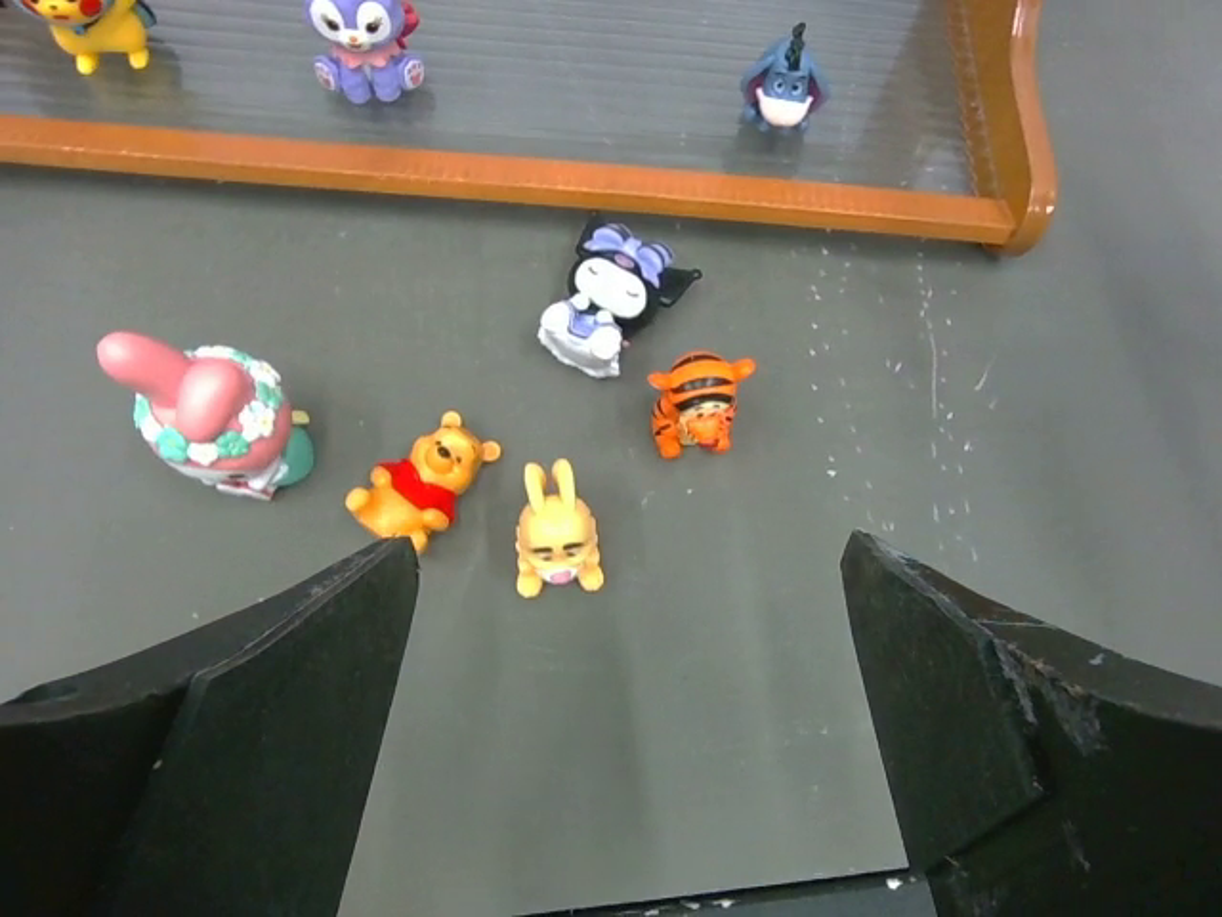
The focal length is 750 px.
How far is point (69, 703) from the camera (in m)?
0.069
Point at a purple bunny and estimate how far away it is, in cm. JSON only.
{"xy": [367, 65], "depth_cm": 29.9}
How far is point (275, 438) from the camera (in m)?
0.232
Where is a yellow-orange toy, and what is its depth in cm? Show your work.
Position in the image: (413, 495)
Opposite edges: (374, 534), (474, 434)
Size in the image = sqrt((474 - 374)^2 + (534 - 434)^2) = 141 px
Physical size ≈ 4.7 cm
Depth = focal length * physical size / size in the image = 750 * 4.7 / 141 = 25.0 cm
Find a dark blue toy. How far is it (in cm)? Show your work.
Position in the image: (783, 85)
Opposite edges: (761, 57), (814, 110)
Size in the image = sqrt((814 - 761)^2 + (110 - 57)^2) = 75 px
Physical size ≈ 3.0 cm
Depth = focal length * physical size / size in the image = 750 * 3.0 / 75 = 30.0 cm
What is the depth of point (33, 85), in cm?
31.8
